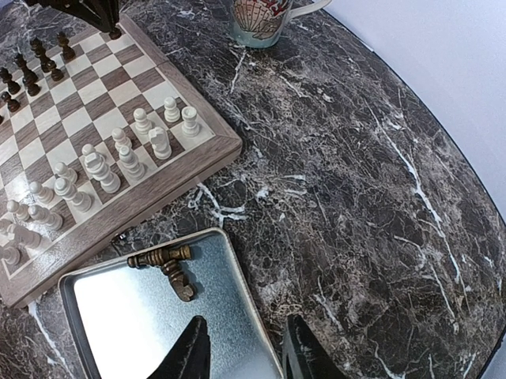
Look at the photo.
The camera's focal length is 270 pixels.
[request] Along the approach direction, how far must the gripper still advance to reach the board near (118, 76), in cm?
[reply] 23.8 cm
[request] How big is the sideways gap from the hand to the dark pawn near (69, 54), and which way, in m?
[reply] 0.229 m left
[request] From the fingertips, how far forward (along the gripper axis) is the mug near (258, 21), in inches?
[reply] 12.0 in
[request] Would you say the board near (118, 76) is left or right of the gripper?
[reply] Left
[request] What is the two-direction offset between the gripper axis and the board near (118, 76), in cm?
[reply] 14.7 cm left, 8.8 cm up
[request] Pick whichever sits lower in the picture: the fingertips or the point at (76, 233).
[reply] The fingertips
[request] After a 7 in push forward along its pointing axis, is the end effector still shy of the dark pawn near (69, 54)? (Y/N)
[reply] Y
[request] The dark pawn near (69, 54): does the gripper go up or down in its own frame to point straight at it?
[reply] Up
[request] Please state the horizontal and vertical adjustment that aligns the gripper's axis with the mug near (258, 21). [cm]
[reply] 1.5 cm right, 15.2 cm up
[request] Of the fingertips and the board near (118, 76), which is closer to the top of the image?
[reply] The board near (118, 76)
